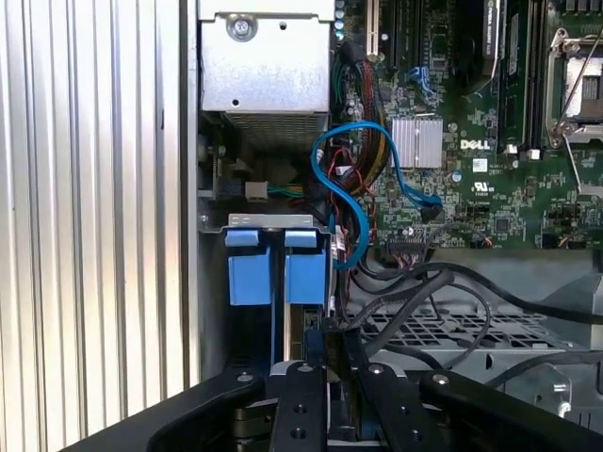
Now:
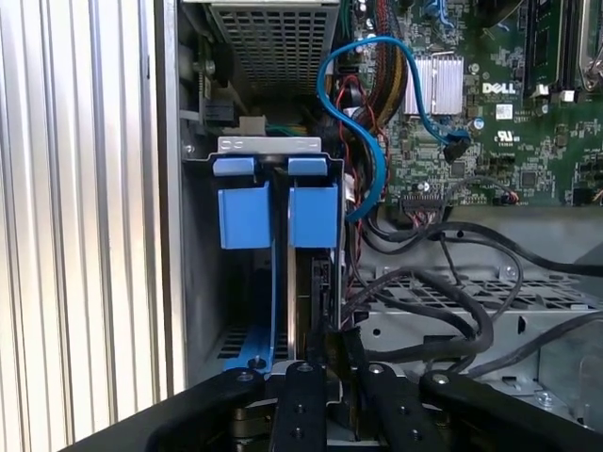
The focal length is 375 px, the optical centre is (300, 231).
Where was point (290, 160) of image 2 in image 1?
[287, 234]
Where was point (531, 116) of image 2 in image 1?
[504, 169]
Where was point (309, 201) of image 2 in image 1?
[302, 266]
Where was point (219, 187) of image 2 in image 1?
[229, 254]
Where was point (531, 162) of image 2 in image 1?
[504, 210]
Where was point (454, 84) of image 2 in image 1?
[435, 141]
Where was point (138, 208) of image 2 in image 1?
[151, 246]
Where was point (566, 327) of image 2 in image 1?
[525, 366]
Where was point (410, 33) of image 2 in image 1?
[396, 96]
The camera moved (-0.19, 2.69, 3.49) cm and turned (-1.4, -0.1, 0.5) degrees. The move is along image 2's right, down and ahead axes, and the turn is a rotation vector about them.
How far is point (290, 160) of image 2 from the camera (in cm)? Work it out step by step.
Match in image 1: (287, 234)
Lens distortion: small
With the camera's turn undone = (287, 234) rotated by (1.4, 0.1, -0.5) degrees = (288, 225)
Parallax in y = 225 − 160 = 65 px
Pixels from centre = 225 − 231 = -6 px
Depth = (focal length × move down − pixels from centre × move ahead) / parallax = (375 × 2.69 − (-6) × 3.49) / 65 = (1008.75 − (-20.94)) / 65 = 1029.69 / 65 = 15.8 cm
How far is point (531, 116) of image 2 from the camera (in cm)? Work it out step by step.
Match in image 1: (504, 169)
Lens distortion: small
With the camera's turn undone = (504, 169) rotated by (1.4, 0.1, -0.5) degrees = (505, 158)
Parallax in y = 158 − 116 = 42 px
Pixels from centre = 158 − 231 = -73 px
Depth = (focal length × move down − pixels from centre × move ahead) / parallax = (375 × 2.69 − (-73) × 3.49) / 42 = (1008.75 − (-254.77)) / 42 = 1263.52 / 42 = 30.1 cm
